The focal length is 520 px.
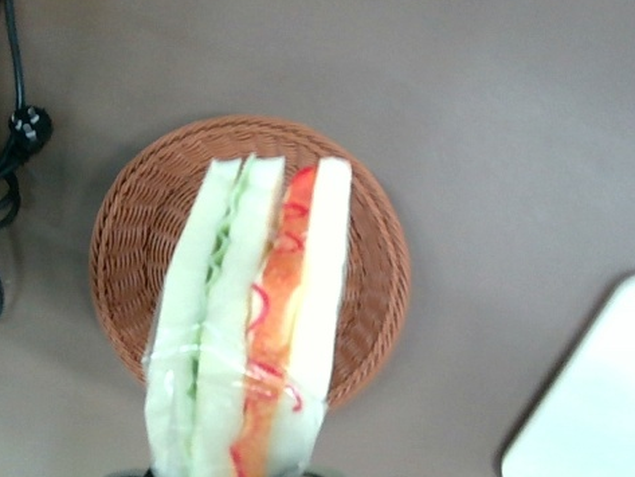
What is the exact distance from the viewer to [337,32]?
1.574ft

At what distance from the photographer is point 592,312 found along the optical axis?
51.5cm

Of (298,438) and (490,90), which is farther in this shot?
(490,90)

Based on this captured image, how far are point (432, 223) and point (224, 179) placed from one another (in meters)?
0.361

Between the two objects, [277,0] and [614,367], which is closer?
[277,0]

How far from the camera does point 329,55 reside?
1.586ft

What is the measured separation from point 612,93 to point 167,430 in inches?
19.52

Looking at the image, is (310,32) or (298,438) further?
(310,32)

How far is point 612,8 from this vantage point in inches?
18.41

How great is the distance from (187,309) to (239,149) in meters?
0.350

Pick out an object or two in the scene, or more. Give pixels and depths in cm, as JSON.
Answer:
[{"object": "empty basket", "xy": [381, 257], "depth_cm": 47.3}, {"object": "sandwich", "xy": [250, 332], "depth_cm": 13.4}]

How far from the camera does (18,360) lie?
21.76 inches

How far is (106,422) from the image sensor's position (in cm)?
56.2

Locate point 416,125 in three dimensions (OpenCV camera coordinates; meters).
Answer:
(0.091, -0.103, 0.491)

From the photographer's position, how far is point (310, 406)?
5.07 inches

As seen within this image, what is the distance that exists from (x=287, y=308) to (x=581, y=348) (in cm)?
47.7

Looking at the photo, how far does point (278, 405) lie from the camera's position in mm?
126

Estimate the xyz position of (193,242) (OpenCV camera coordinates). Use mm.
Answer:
(-38, 1, 157)
